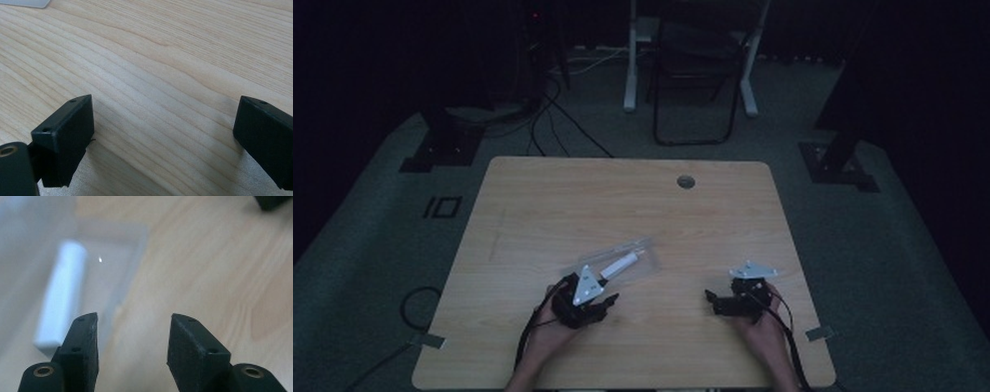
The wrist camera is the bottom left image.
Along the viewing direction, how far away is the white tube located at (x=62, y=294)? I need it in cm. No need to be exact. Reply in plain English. Looks like 17 centimeters.
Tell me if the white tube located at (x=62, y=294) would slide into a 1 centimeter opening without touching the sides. no
